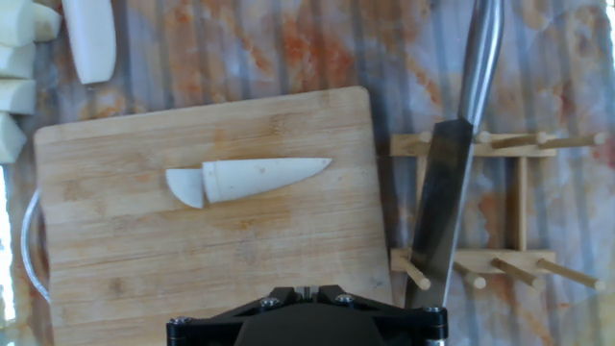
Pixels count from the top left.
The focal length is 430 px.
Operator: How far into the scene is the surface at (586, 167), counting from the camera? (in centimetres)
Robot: Roughly 43.3 centimetres.
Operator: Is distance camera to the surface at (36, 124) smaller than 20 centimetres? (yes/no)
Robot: No.
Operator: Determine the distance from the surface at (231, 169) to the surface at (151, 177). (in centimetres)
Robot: Roughly 9.0 centimetres.
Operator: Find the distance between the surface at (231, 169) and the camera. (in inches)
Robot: Roughly 15.7 inches.
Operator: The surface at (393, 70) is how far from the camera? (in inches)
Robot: Roughly 17.4 inches.
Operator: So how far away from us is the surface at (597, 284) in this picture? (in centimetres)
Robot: Roughly 32.9 centimetres.
